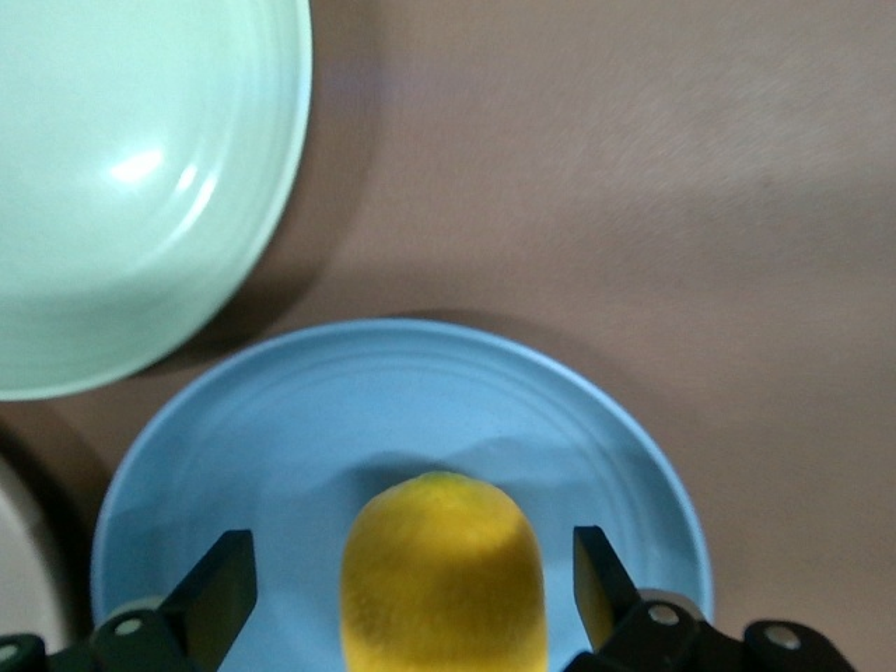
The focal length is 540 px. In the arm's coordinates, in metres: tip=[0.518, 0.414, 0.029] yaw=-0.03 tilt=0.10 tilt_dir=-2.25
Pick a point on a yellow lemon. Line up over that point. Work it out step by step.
Yellow lemon: pixel (443, 574)
Spot straight below the gripper: (415, 535)
Gap right in the image ≈ 0.010 m
Gap up in the image ≈ 0.004 m
Image right, in the arm's axes = (cos(yaw), sin(yaw)) = (cos(-0.03), sin(-0.03)) = (1.000, -0.030)
Image up, in the arm's axes = (-sin(yaw), cos(yaw)) = (0.030, 1.000)
Move = gap right · image right + gap up · image up = 0.010 · (1.000, -0.030) + 0.004 · (0.030, 1.000) = (0.010, 0.004) m
Goal = tip + move = (0.518, 0.414) + (0.010, 0.004) = (0.528, 0.418) m
Distance to move = √(0.010² + 0.004²) = 0.011 m
Lined up already (within 0.02 m)? 0.011 < 0.02, so yes
